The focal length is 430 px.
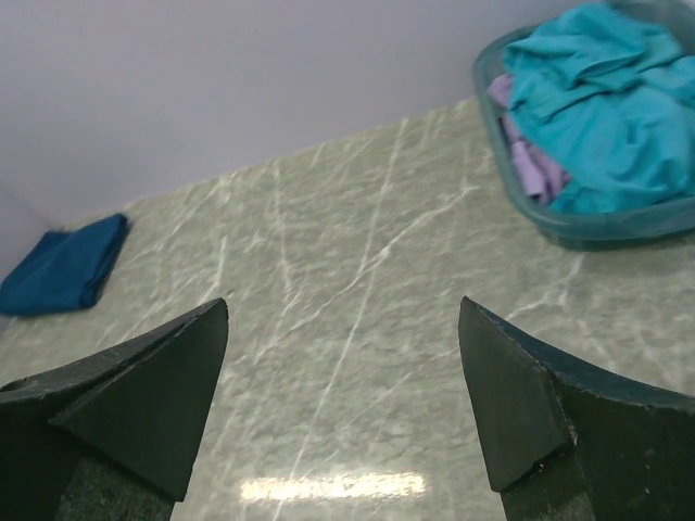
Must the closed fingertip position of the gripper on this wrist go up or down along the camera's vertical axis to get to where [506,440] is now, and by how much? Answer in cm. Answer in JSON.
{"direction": "down", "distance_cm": 2.6}

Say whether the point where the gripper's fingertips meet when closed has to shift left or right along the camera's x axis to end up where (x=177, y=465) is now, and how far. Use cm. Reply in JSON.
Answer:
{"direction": "left", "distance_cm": 4.1}

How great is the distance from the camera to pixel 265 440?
1.513 ft

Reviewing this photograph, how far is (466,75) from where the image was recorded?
0.650 metres

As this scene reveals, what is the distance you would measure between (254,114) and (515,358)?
703 millimetres

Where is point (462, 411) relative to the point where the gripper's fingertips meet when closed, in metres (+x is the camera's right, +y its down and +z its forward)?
(0.106, 0.128, 0.256)

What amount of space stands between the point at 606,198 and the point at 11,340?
3.085 ft

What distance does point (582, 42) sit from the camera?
473 millimetres

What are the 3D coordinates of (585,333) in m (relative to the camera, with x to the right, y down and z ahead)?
(0.220, 0.072, 0.405)

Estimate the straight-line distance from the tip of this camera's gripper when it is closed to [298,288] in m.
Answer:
0.430

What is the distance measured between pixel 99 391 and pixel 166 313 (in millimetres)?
615

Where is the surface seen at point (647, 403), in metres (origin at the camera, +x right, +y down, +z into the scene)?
(0.042, 0.021, 0.061)

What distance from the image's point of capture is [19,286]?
0.763 metres

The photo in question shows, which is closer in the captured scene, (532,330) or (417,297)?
(532,330)

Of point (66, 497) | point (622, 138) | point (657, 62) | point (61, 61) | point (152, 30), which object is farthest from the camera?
point (61, 61)

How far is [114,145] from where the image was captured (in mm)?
774

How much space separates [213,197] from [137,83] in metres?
0.216

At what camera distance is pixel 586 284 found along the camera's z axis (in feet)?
1.419

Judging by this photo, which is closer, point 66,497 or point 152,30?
point 66,497

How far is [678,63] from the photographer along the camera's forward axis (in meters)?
0.452

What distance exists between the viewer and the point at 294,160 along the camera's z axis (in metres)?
0.750

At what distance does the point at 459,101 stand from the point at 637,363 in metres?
0.467

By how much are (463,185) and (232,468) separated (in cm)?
44.3

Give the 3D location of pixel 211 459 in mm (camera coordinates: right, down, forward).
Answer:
(-162, 225, 472)

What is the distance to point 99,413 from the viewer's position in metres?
0.077

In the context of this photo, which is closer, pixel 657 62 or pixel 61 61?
pixel 657 62

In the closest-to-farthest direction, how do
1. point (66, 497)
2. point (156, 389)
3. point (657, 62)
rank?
1. point (66, 497)
2. point (156, 389)
3. point (657, 62)
